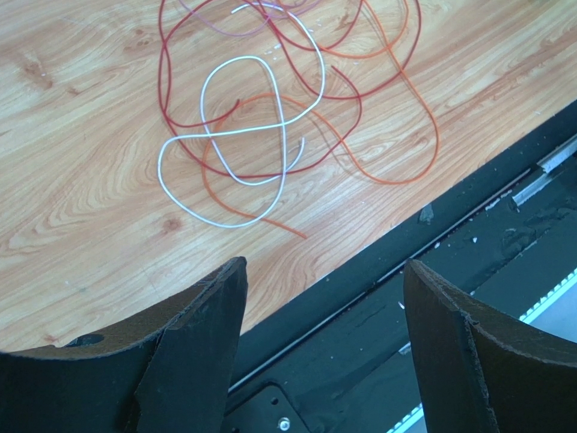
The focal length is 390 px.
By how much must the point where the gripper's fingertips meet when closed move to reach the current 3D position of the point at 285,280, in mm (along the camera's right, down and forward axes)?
(-16, 39, 216)

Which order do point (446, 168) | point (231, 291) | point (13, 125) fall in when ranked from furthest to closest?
point (446, 168)
point (13, 125)
point (231, 291)

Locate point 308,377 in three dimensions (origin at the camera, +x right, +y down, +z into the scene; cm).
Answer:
(1.9, 14.8, 35.7)

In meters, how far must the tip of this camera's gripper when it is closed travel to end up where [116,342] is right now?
0.087

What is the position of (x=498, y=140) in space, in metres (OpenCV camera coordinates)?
(0.231, -0.084, 0.407)

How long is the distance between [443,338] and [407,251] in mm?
313

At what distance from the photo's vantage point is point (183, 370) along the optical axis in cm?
8.3

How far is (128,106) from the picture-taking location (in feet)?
1.180

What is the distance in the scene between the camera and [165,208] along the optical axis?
35.6cm

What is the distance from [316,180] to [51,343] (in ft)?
0.862

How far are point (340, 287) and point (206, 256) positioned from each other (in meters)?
0.129

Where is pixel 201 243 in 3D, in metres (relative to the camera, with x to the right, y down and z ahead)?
(-0.077, 0.024, 0.358)

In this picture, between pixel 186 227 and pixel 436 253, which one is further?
pixel 436 253

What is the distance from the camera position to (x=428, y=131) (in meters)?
0.397

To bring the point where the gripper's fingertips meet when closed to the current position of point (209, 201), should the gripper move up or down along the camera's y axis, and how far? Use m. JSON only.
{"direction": "up", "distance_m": 0.034}

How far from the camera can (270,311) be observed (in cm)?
36.0

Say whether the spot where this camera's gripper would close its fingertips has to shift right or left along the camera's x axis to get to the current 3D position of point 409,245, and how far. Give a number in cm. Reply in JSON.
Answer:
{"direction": "right", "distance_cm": 11.1}

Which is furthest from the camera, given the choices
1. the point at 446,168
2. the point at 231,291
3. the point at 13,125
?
the point at 446,168

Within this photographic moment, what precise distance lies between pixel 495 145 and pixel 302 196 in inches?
8.77

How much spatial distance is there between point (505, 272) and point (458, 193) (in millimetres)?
97

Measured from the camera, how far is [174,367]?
0.259ft

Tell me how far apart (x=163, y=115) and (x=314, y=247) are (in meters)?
0.183

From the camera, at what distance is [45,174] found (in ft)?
1.136

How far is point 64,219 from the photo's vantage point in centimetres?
34.5

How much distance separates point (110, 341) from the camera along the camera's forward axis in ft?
0.245

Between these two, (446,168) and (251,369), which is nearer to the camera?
(251,369)

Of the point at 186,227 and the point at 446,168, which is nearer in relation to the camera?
the point at 186,227
